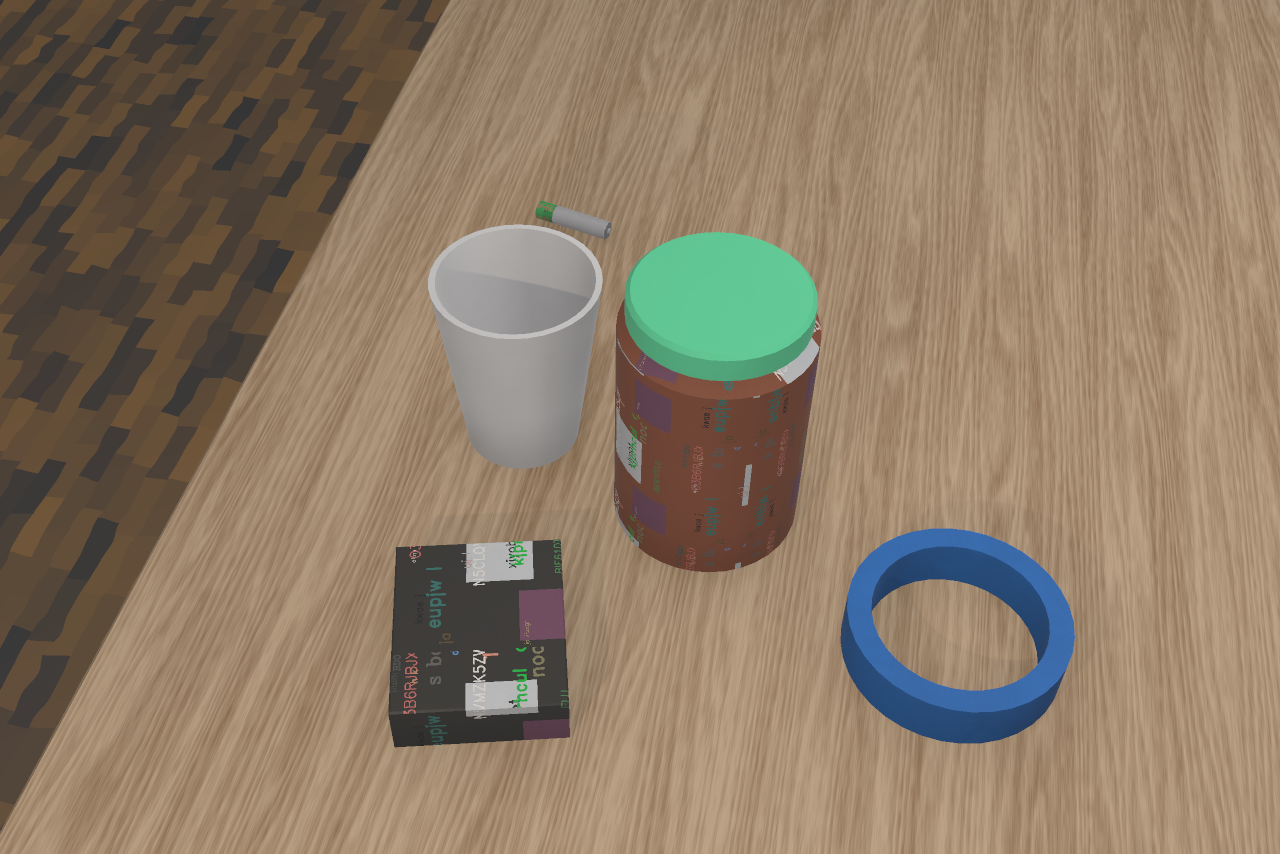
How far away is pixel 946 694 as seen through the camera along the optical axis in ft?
1.981

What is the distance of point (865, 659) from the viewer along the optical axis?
616 millimetres

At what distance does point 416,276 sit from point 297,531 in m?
0.186

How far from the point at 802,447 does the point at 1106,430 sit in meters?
0.191

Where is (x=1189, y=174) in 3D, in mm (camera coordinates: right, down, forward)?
(333, -153, 892)

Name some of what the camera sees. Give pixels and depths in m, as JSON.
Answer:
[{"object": "jar", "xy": [713, 399], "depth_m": 0.587}, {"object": "battery", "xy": [573, 220], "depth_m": 0.836}]

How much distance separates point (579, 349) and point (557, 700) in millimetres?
162

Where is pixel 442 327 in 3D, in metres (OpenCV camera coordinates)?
(-0.088, -0.045, 0.658)

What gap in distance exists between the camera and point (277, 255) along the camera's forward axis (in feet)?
7.400

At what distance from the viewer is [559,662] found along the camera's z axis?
0.608 metres

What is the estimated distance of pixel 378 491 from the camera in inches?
27.75

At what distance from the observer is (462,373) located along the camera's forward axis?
2.207 feet

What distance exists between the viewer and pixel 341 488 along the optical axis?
706 mm

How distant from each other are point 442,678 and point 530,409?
0.139 m

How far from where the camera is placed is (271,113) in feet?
8.240

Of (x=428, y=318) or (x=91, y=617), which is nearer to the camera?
(x=428, y=318)

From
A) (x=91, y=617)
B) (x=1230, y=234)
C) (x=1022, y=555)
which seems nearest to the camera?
(x=1022, y=555)

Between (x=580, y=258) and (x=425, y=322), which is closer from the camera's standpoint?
(x=580, y=258)
